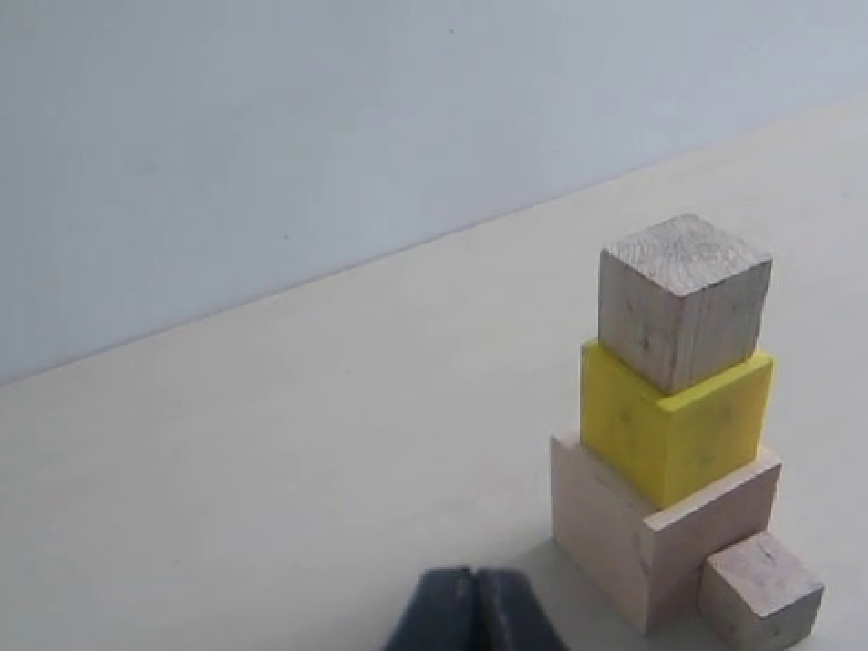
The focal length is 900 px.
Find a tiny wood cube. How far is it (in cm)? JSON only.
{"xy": [761, 597], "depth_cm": 39.0}
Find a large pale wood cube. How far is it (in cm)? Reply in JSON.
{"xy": [681, 283], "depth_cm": 32.2}
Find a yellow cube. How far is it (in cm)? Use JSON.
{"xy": [671, 445], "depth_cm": 35.3}
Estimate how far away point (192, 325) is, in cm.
62.2
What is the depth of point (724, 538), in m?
0.404
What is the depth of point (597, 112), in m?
0.698
